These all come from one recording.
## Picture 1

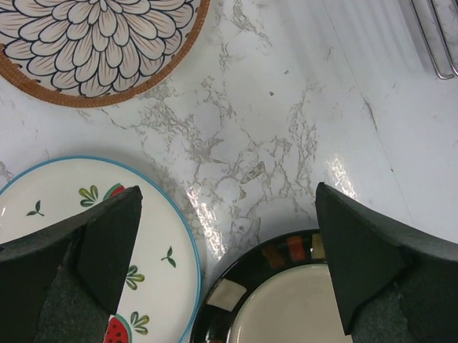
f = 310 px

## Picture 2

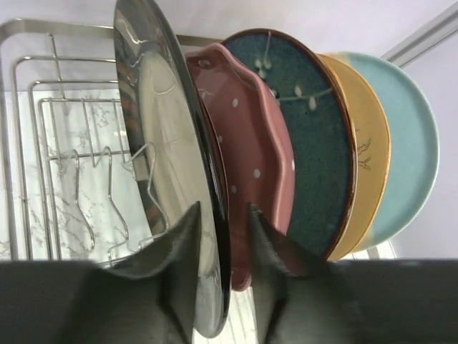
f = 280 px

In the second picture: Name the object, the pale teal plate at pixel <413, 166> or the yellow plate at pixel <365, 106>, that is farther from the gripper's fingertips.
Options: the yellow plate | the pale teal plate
the pale teal plate
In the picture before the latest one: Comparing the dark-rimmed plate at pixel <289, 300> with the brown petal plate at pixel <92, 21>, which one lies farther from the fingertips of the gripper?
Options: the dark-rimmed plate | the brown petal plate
the brown petal plate
